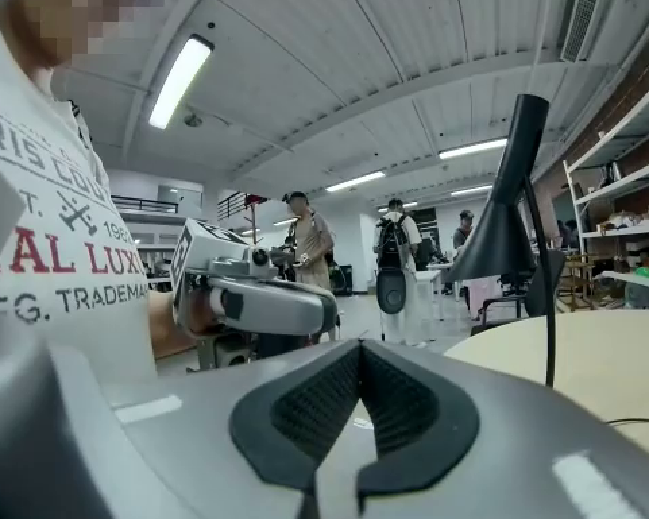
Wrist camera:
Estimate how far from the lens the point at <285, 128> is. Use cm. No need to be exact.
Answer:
approximately 249 centimeters
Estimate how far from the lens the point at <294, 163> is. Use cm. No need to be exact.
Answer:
approximately 347 centimeters
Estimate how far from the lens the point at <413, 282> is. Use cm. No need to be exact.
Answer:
approximately 183 centimeters
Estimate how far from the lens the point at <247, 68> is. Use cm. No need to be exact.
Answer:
approximately 143 centimeters
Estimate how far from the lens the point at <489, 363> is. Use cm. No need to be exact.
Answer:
approximately 42 centimeters
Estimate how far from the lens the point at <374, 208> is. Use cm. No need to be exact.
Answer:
approximately 506 centimeters
